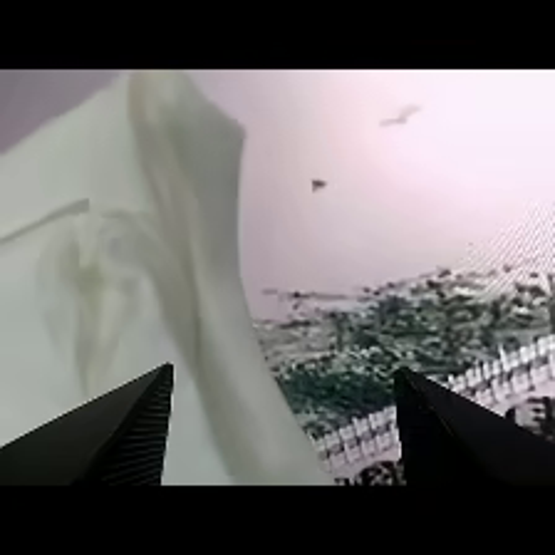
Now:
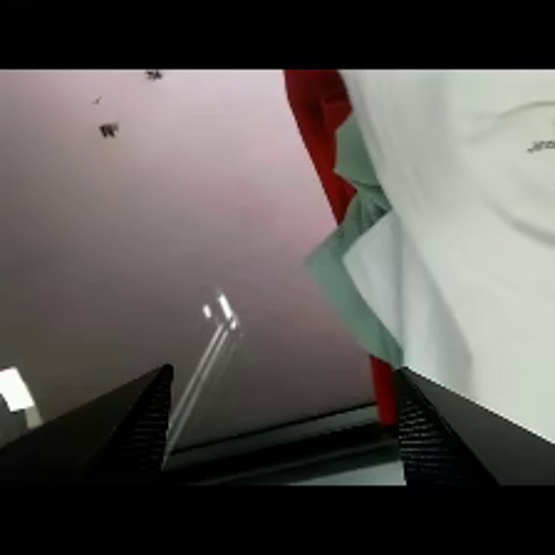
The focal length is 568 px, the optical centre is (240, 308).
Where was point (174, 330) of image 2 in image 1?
out of view
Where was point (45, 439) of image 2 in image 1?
on the gripper
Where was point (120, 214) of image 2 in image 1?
out of view
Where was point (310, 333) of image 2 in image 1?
out of view
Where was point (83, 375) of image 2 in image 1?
out of view
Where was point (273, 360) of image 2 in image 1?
out of view
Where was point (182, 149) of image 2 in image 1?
out of view
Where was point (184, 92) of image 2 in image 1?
out of view
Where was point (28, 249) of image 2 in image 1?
out of view
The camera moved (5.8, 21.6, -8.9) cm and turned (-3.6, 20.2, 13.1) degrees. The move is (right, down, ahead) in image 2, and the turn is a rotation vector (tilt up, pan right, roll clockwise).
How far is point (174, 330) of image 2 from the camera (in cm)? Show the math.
Same point in image 1: out of view, so can't triangulate
Estimated depth ≈ 38.6 cm
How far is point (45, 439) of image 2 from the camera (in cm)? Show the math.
Same point in image 1: it moves with the camera, so can't triangulate
Estimated depth ≈ 12.1 cm
